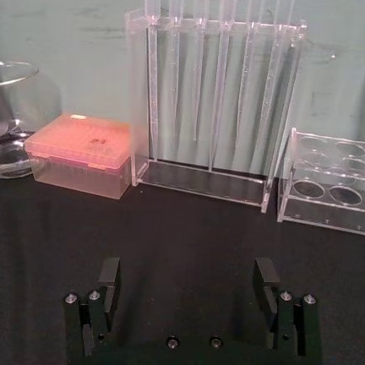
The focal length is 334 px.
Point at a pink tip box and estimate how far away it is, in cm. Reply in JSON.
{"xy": [80, 153], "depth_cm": 35.5}
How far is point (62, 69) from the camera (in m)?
0.415
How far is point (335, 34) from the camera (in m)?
0.312
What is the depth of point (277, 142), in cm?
36.2
